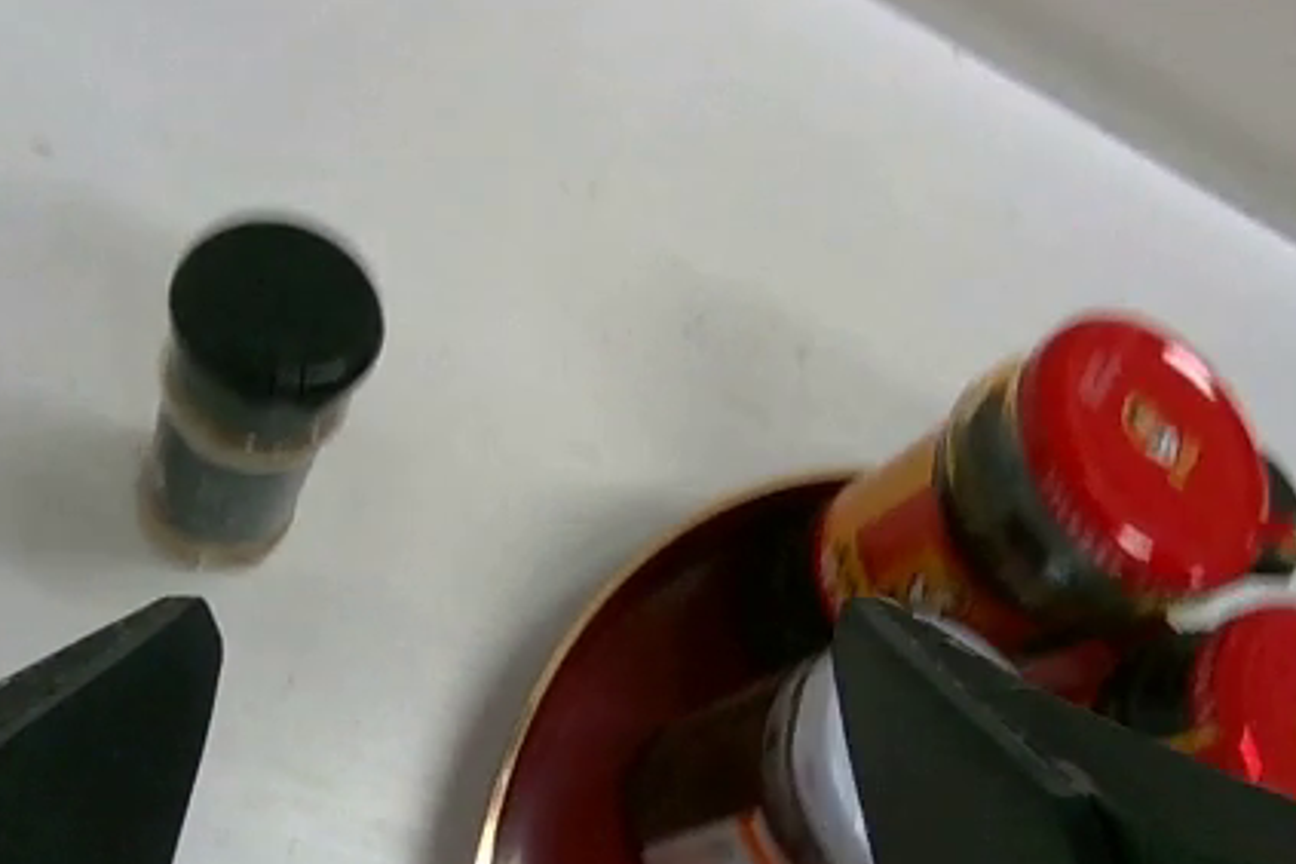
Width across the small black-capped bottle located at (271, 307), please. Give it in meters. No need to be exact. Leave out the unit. 0.04
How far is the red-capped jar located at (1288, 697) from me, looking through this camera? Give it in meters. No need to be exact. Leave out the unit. 0.24
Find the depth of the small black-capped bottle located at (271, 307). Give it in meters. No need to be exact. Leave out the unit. 0.23
